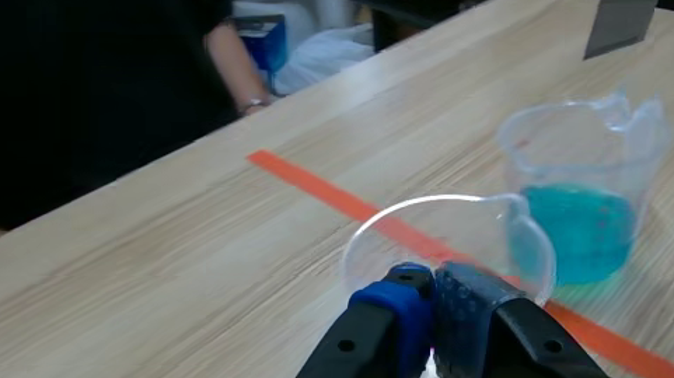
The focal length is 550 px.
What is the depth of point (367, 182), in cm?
44.9
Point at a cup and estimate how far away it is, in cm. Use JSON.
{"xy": [571, 182], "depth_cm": 29.3}
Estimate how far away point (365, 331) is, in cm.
8.3
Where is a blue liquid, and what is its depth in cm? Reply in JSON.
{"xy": [589, 224], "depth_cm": 30.6}
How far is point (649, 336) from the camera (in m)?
0.313
